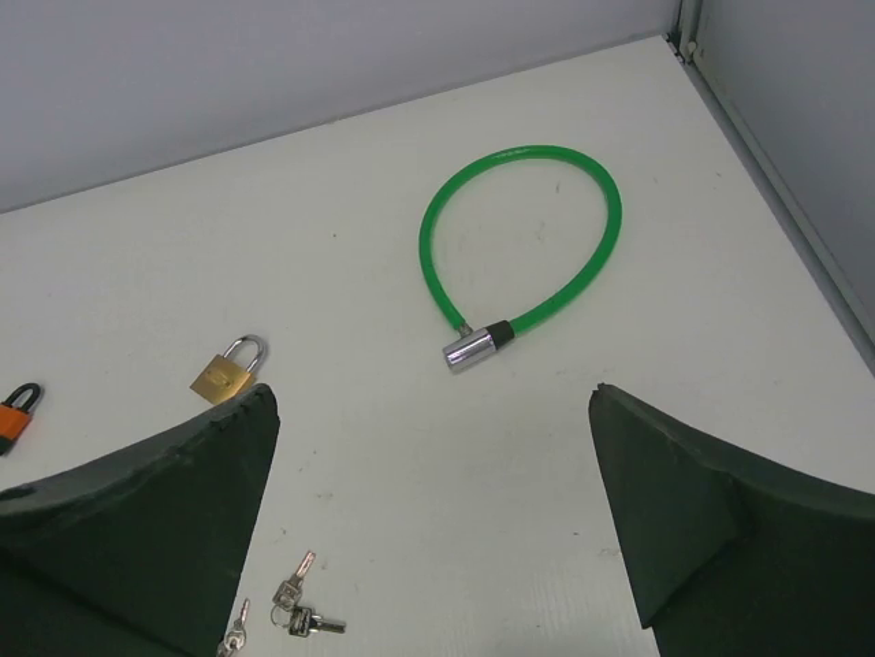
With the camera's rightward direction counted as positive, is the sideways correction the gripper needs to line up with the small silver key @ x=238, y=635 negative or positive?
negative
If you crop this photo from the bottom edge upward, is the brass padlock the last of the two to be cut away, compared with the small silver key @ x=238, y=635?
yes
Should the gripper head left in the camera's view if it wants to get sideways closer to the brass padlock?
yes
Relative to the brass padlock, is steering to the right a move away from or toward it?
away from
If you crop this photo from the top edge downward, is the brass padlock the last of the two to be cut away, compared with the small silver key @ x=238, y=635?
no
